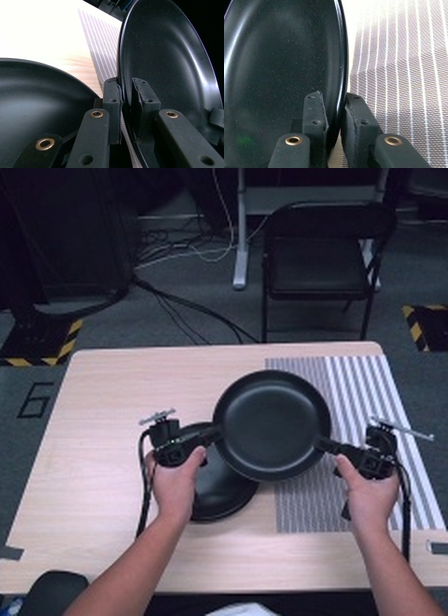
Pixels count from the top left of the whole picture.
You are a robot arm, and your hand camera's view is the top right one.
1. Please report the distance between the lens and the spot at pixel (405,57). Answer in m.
0.240 meters
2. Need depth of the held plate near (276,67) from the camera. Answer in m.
0.187 meters
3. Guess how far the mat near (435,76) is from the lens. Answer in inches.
8.2 inches
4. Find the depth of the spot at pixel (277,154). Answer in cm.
6.0 centimeters
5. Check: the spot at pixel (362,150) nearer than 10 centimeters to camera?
yes
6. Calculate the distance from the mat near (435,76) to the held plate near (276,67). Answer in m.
0.153 meters
